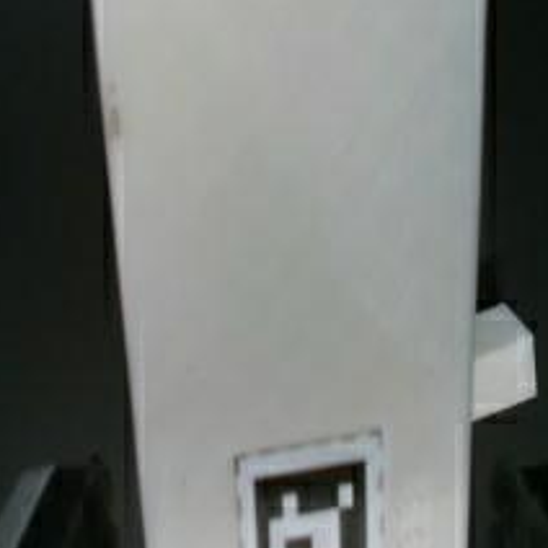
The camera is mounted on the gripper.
> Quick one: the tag at 311,507 or the smaller white block at 507,352, which is farther out from the camera?
the smaller white block
> Quick one: pixel 533,290 or the long white cabinet panel at 290,249, which is farther out from the camera?
pixel 533,290
> Quick one: pixel 409,332 or pixel 14,164, which is farther out from the camera?
pixel 14,164
